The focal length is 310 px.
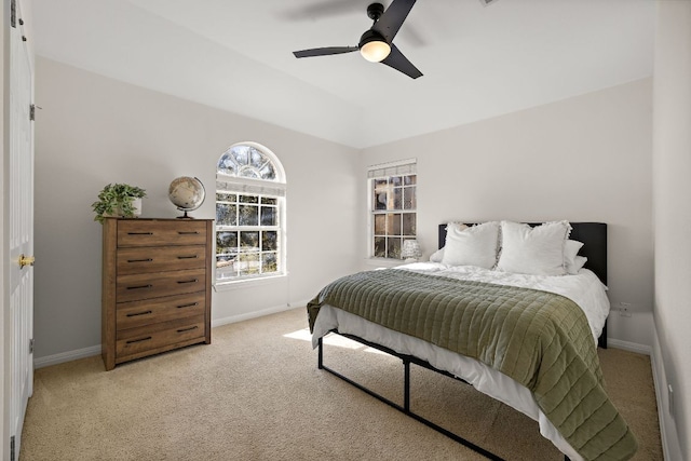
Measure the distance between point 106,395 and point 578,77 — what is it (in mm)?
4849

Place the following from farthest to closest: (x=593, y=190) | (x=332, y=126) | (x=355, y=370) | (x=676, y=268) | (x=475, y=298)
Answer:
(x=332, y=126) → (x=593, y=190) → (x=355, y=370) → (x=475, y=298) → (x=676, y=268)

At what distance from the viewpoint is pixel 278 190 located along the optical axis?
422 centimetres

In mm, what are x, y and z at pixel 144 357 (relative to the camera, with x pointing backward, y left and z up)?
(-2699, 1760, -1114)

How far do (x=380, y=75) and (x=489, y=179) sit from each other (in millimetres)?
1825

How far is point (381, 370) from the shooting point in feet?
8.19

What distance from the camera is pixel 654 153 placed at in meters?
2.57

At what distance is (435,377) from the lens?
7.79ft

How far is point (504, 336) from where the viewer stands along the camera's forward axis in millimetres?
1498

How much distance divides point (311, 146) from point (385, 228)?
1779 mm

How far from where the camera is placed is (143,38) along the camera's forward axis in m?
2.68

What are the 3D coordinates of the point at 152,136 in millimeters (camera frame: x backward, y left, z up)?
(-3139, 1959, 955)

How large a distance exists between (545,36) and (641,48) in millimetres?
813

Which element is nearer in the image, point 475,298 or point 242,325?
point 475,298

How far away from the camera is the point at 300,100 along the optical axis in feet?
13.0

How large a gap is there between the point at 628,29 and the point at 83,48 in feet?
14.9

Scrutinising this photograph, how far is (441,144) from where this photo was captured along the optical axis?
4270 millimetres

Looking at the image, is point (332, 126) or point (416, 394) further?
point (332, 126)

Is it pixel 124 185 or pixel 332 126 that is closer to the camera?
pixel 124 185

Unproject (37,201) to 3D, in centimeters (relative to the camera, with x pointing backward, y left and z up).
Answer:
(-255, 254, 24)

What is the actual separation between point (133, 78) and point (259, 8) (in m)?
1.46

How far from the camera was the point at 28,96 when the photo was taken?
75.7 inches

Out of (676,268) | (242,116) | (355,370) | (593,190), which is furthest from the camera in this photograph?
(242,116)
